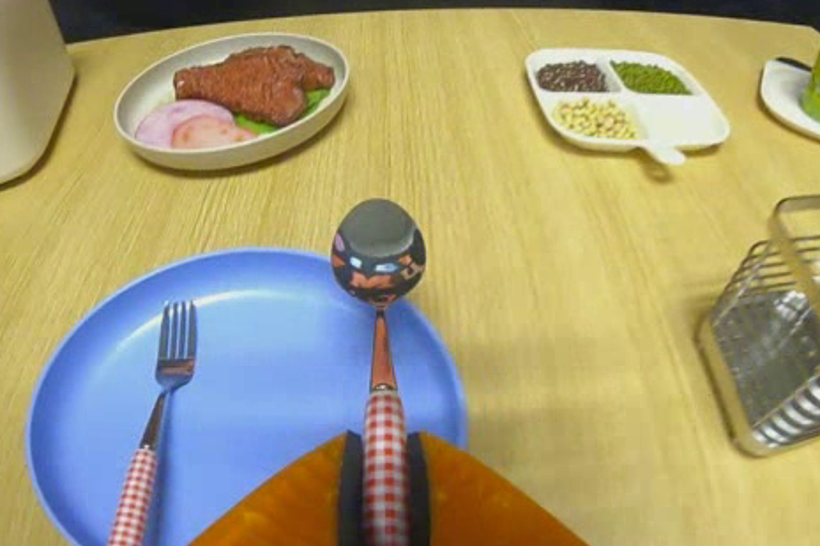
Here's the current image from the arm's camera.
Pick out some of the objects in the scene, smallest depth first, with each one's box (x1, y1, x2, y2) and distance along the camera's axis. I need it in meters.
- white divided dish: [527, 48, 730, 166]; 0.402 m
- white oval plate: [113, 34, 350, 171]; 0.492 m

